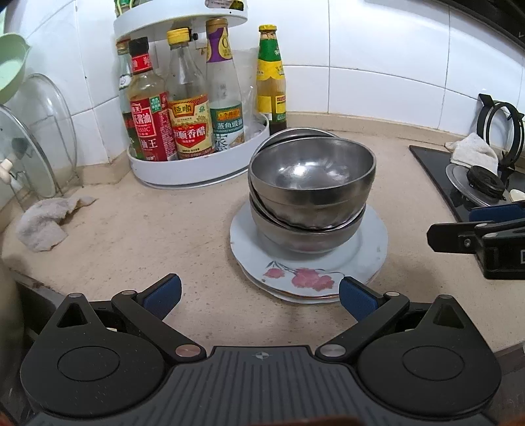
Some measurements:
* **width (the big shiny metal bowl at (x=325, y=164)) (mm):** 98
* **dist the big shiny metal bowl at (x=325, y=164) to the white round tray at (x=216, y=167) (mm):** 207
